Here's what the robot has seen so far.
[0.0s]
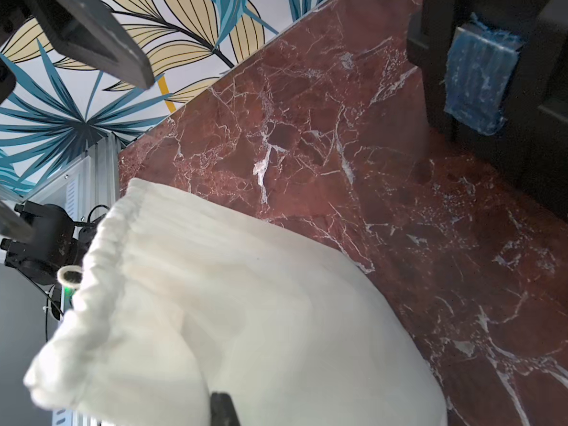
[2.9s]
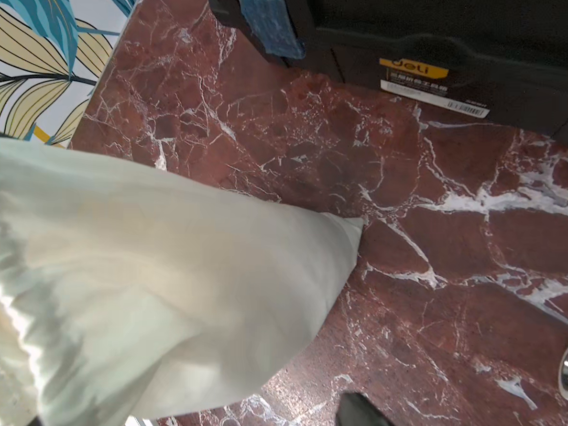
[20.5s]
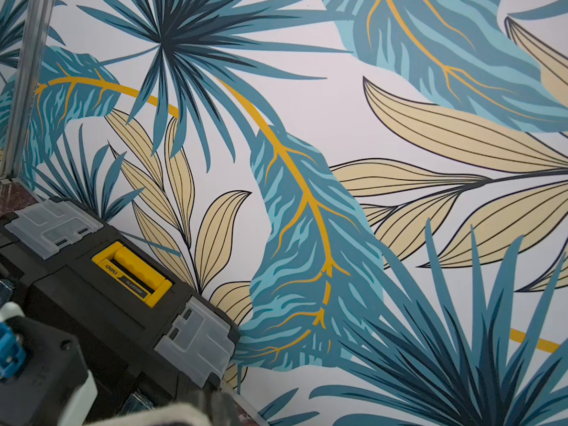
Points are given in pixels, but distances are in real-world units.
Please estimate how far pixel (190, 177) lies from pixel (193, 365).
33.3 centimeters

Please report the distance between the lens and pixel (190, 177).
61.4 centimeters

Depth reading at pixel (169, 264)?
66.5 centimeters

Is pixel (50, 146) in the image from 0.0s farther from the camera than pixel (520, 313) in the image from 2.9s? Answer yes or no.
yes

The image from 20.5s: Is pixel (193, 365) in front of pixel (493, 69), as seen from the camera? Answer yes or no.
yes

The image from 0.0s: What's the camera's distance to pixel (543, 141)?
26.6 centimeters

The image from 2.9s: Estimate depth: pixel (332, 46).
29.2 centimeters

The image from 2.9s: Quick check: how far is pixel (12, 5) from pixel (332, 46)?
49.6 centimeters

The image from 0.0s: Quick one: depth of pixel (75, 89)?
54.2 centimeters

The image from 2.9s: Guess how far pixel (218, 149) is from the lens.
41.5 centimeters

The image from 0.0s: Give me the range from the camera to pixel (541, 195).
31.2 centimeters

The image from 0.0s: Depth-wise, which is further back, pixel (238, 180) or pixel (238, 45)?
pixel (238, 45)

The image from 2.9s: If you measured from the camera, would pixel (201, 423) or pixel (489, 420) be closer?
pixel (489, 420)

